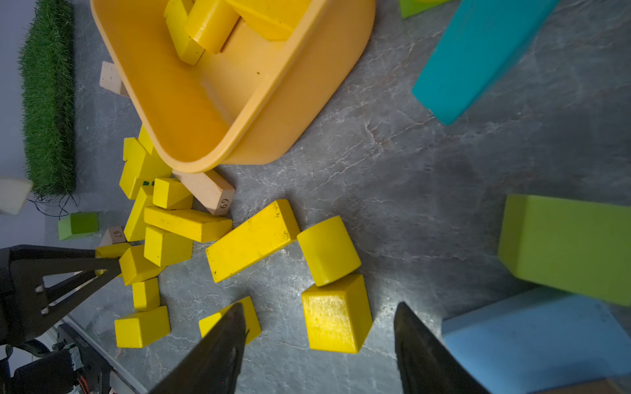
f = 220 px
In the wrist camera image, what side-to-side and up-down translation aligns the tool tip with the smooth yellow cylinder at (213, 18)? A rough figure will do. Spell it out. three inches left and five inches up
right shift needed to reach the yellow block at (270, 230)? no
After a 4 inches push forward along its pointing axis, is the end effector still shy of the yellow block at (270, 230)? no
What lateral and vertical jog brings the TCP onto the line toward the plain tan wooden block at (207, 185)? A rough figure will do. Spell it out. four inches left and zero inches up
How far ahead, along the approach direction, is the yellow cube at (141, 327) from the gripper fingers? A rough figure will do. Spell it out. three inches
